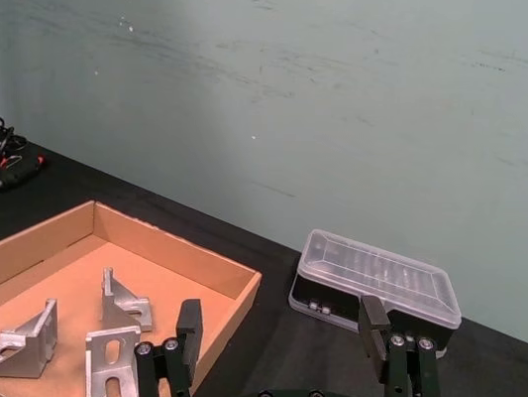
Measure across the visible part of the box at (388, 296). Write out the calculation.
True size ≈ 15.6 cm
Opposite edges: (297, 267), (460, 319)
Size in the image = sqrt((460 - 297)^2 + (319 - 267)^2) = 171 px
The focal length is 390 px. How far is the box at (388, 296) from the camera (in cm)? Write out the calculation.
Depth = focal length * true size / size in the image = 390 * 15.6 / 171 = 35.6 cm
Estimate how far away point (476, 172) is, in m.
0.625
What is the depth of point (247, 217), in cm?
82.6
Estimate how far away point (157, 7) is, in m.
0.772
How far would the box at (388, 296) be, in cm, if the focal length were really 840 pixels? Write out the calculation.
Depth = focal length * true size / size in the image = 840 * 15.6 / 171 = 76.6 cm
